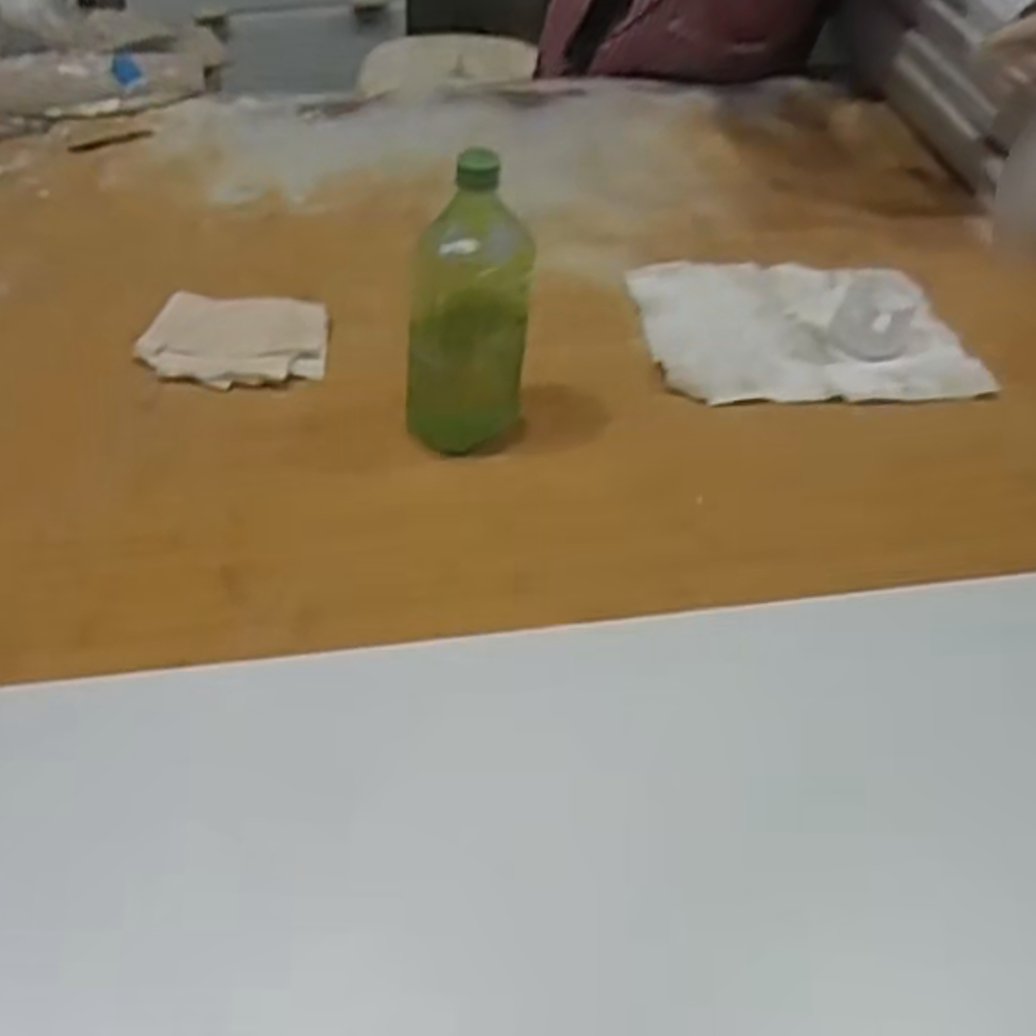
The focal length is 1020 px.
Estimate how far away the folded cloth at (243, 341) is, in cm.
87.3
